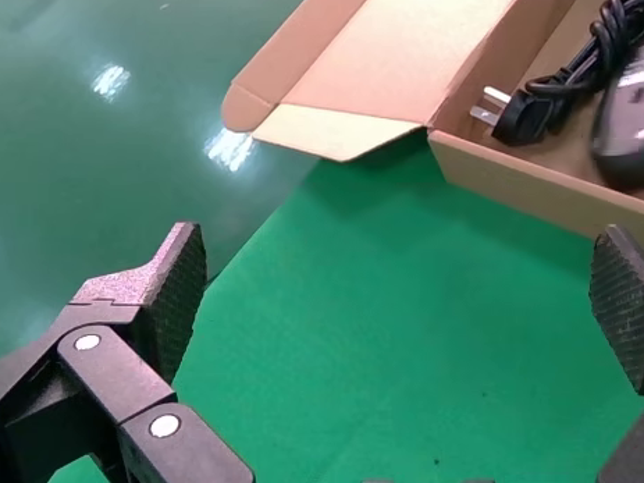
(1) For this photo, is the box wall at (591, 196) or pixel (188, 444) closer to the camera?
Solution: pixel (188, 444)
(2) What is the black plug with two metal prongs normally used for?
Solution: It is normally used to connect an electrical device to a wall outlet for power.
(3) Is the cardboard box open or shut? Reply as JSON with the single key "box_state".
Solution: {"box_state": "open"}
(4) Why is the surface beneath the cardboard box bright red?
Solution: It isn't red; the surface beneath the box is green.
